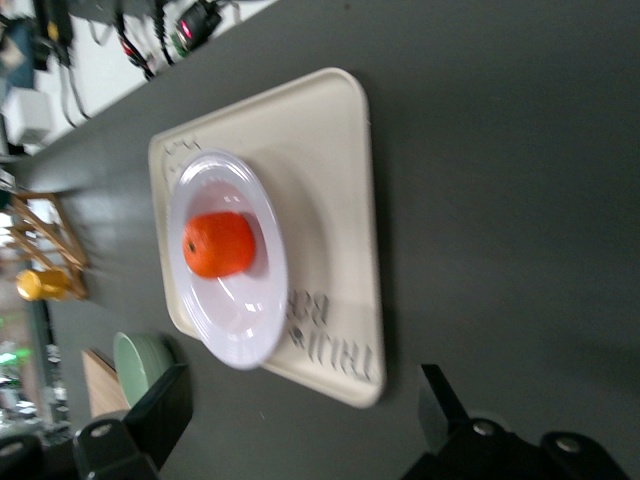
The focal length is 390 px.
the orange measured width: 2.7 in.
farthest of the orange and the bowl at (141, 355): The bowl.
